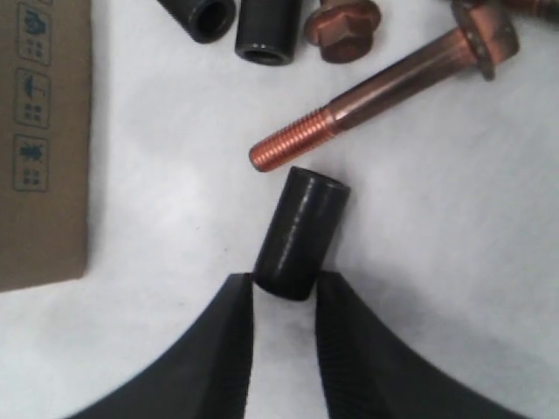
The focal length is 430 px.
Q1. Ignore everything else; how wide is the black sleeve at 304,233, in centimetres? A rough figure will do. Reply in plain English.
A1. The span of the black sleeve at 304,233 from edge to edge is 2 centimetres.

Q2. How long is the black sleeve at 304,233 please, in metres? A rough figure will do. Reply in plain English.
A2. In the real world, the longest dimension of the black sleeve at 304,233 is about 0.04 metres.

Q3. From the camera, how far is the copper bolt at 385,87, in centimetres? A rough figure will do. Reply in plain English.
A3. From the viewpoint of this photo, the copper bolt at 385,87 is 12 centimetres away.

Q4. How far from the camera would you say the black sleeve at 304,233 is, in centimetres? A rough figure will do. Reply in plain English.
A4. The camera sees the black sleeve at 304,233 at a depth of 12 centimetres.

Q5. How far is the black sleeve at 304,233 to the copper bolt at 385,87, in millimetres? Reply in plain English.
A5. The distance separating the black sleeve at 304,233 and the copper bolt at 385,87 is roughly 46 millimetres.

